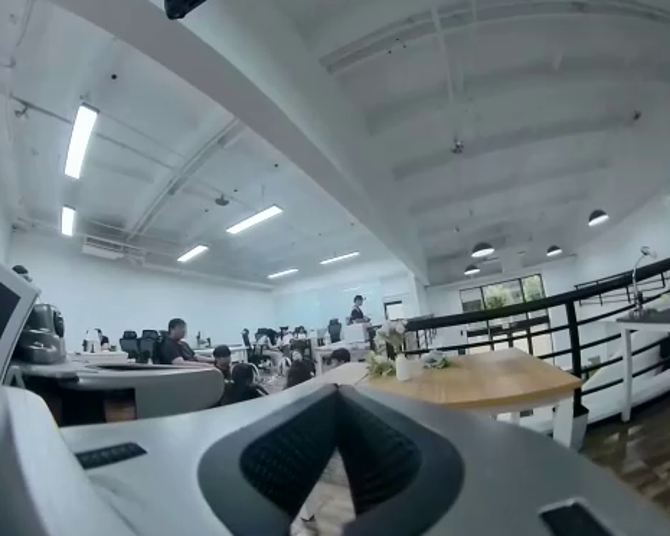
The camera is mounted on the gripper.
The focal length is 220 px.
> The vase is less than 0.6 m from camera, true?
no
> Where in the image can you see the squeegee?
squeegee not found
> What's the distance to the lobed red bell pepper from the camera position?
not in frame
